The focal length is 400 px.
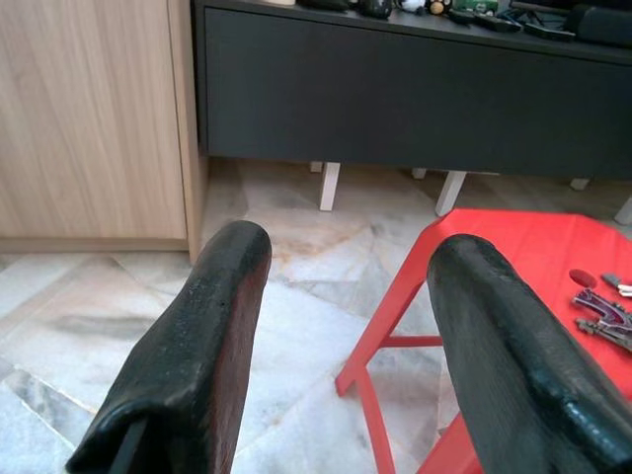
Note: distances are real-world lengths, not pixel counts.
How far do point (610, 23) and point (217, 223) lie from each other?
1195 millimetres

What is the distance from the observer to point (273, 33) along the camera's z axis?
0.834 metres

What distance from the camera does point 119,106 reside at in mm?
709

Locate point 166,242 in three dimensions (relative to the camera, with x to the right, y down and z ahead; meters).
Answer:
(-0.351, 0.014, 0.917)

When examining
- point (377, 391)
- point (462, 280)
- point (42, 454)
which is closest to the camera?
point (462, 280)

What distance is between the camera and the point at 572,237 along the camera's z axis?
19.69 inches

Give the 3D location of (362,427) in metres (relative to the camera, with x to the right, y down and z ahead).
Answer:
(0.078, 0.349, 0.732)

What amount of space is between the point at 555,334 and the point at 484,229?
451mm

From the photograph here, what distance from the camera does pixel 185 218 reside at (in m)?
0.877

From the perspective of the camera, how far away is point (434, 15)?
106.8 centimetres

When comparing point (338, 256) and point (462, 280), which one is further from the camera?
point (338, 256)

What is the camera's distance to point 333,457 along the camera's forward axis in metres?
0.683

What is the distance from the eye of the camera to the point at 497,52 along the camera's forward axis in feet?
3.024

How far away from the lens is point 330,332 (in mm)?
890

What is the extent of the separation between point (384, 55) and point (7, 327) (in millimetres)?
956

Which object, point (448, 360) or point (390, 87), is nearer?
point (448, 360)

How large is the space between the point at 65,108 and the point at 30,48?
0.098m

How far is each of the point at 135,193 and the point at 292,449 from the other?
577 mm

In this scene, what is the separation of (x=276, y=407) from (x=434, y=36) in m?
0.839

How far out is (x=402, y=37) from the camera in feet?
2.877

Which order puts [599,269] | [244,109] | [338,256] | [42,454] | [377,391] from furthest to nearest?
[338,256], [244,109], [377,391], [42,454], [599,269]

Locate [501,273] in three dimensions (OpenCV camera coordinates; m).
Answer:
(0.037, 0.007, 0.081)

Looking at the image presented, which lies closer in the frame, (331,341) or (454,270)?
(454,270)
